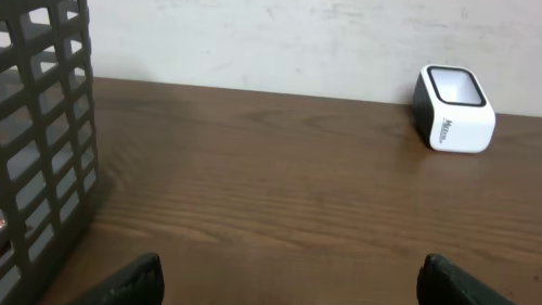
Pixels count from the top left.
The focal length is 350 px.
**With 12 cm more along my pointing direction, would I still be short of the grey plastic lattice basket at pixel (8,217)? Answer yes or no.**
no

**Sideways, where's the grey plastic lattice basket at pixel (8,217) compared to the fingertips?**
left 15.7 cm

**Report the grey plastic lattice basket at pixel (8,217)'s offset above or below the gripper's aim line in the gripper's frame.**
down 4.9 cm

